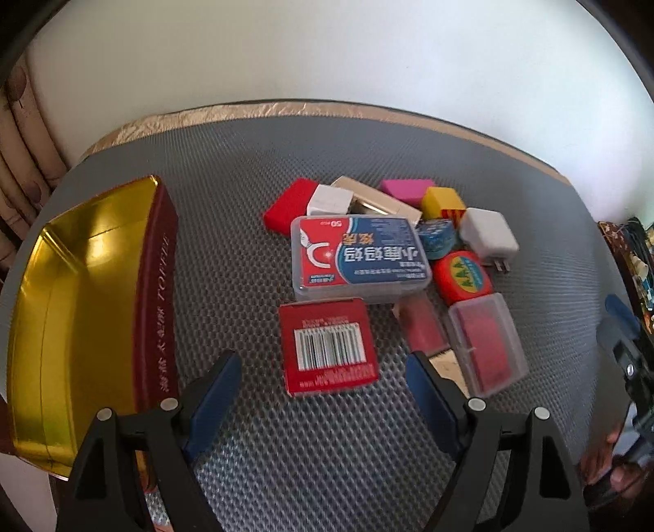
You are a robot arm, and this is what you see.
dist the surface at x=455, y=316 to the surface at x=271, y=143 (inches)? 11.4 in
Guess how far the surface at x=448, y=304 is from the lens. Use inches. 7.1 in
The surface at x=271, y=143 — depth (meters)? 0.289 m
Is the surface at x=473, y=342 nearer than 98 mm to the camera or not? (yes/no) no
